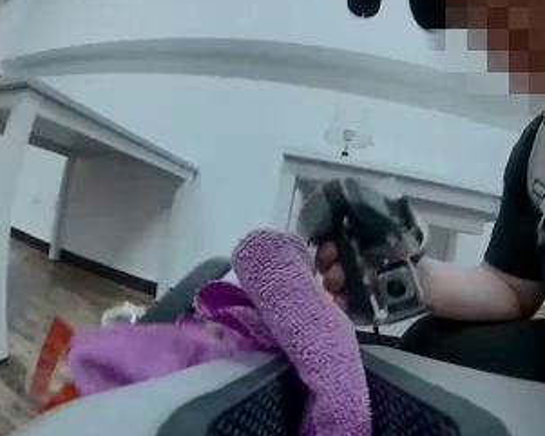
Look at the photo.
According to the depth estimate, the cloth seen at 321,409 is 3.2 inches from the camera.
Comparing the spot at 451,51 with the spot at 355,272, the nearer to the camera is the spot at 355,272.
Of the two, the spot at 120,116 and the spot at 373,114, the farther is the spot at 120,116.
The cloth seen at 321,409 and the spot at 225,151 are 55.6 inches apart.
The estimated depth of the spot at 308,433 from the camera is 3.5 inches.
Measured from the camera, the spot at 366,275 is 9.2 inches away.
